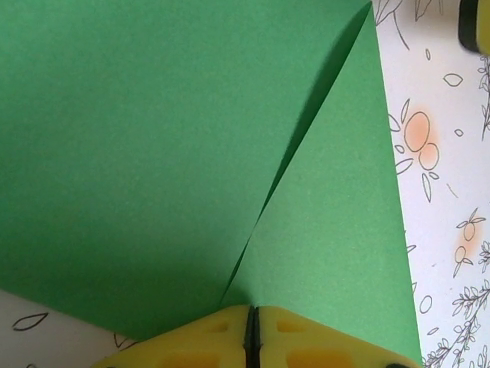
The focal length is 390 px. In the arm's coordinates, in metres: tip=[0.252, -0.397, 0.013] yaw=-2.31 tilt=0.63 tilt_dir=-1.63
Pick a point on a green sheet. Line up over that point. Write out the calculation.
Green sheet: at (123, 94)
Spot straight below the gripper: (250, 325)
Gap right in the image ≈ -0.029 m
Gap up in the image ≈ 0.054 m
Image right, in the arm's axes = (cos(yaw), sin(yaw)) = (cos(-2.31), sin(-2.31)) = (-0.674, -0.739)
Image up, in the arm's axes = (-sin(yaw), cos(yaw)) = (0.739, -0.674)
Move = gap right × image right + gap up × image up = -0.029 × (-0.674, -0.739) + 0.054 × (0.739, -0.674) = (0.059, -0.015) m
New position = tip + move = (0.252, -0.397) + (0.059, -0.015) = (0.311, -0.412) m
Length of the move = √(0.059² + (-0.015)²) = 0.061 m
Lined up before the move (within 0.02 m)? 0.061 ≥ 0.02, so no
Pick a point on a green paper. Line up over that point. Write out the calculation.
Green paper: at (325, 259)
Spot straight below the gripper: (250, 325)
Gap right in the image ≈ 0.023 m
Gap up in the image ≈ 0.014 m
Image right, in the arm's axes = (cos(yaw), sin(yaw)) = (cos(-2.31), sin(-2.31)) = (-0.674, -0.739)
Image up, in the arm's axes = (-sin(yaw), cos(yaw)) = (0.739, -0.674)
Move = gap right × image right + gap up × image up = 0.023 × (-0.674, -0.739) + 0.014 × (0.739, -0.674) = (-0.005, -0.026) m
New position = tip + move = (0.252, -0.397) + (-0.005, -0.026) = (0.247, -0.423) m
Length of the move = √((-0.005)² + (-0.026)²) = 0.026 m
Lined up before the move (within 0.02 m)? 0.026 ≥ 0.02, so no
